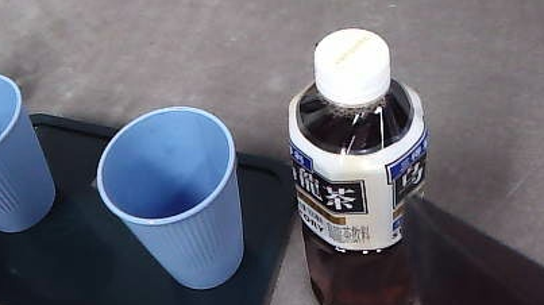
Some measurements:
* **the bottle @ x=358, y=126 or the tray @ x=76, y=274 closer to end-of-arm tool:** the bottle
